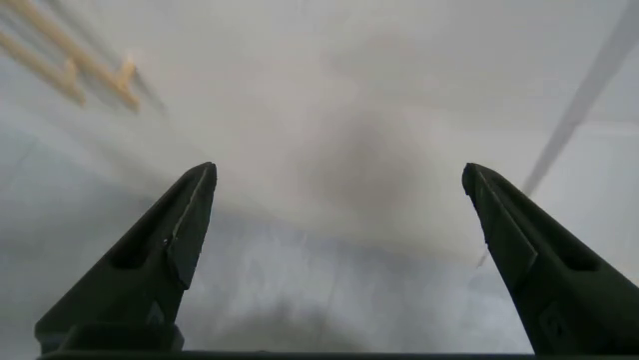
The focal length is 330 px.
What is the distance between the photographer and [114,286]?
0.240ft

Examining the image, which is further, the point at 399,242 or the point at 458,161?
the point at 399,242

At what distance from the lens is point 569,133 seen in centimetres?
22.4

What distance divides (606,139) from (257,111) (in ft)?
0.897

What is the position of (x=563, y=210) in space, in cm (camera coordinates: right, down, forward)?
(24.5, 3.1, 32.0)

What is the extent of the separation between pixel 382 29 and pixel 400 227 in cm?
36.2

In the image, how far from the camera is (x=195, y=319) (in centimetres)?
80.3

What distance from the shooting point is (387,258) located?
2.385 ft

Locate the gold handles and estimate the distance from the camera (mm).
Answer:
(69, 65), 332 mm

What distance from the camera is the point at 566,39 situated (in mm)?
165

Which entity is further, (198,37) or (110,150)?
(110,150)

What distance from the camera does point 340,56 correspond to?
0.219 m

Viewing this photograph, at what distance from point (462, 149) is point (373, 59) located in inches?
4.66

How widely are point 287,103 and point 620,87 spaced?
8.85 inches

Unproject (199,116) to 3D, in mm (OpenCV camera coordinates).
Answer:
(-129, -69, 357)

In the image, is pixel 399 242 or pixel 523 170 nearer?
pixel 523 170

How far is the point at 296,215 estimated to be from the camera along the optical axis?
614mm

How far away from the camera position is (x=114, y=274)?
0.076m
